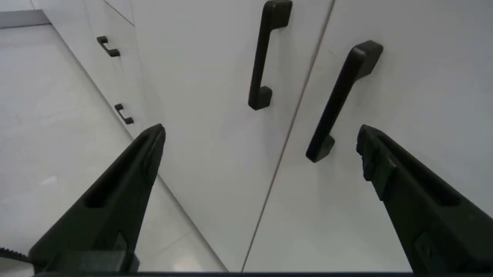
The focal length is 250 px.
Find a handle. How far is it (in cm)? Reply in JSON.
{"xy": [363, 55], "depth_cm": 13.5}
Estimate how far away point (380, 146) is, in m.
0.101
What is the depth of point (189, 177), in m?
0.533
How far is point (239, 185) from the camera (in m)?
0.357
